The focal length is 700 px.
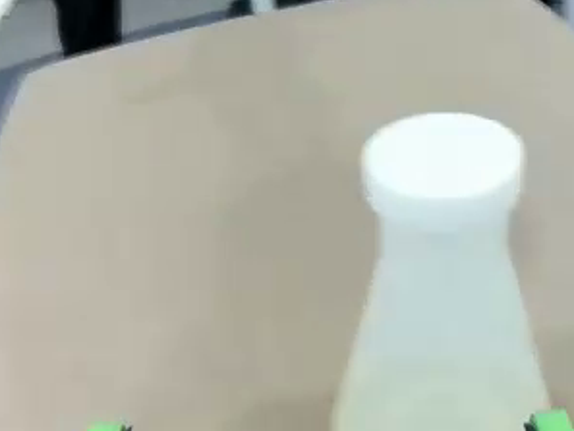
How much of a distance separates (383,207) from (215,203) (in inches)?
12.19

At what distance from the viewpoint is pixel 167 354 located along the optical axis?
40.4cm

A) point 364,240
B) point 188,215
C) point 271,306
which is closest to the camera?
point 271,306

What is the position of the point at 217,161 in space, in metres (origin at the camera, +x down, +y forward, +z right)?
(-0.044, 0.565, -0.056)

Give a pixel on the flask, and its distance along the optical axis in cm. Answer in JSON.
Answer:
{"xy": [443, 325], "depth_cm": 23.1}

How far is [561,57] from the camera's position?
24.18 inches

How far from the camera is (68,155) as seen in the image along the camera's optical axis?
24.34 inches

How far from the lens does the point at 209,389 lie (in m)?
0.38

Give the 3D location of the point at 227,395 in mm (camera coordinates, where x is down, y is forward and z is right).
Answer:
(98, 374, -33)

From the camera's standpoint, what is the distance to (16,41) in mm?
3595

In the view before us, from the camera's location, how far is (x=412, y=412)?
0.834 feet

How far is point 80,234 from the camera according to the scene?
0.52 m

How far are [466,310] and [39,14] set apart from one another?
4136mm

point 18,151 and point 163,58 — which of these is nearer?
point 18,151

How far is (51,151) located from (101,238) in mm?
166

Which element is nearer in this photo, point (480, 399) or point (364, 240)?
point (480, 399)

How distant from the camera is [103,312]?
0.44 meters

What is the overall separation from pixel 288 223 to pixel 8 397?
22.0 centimetres
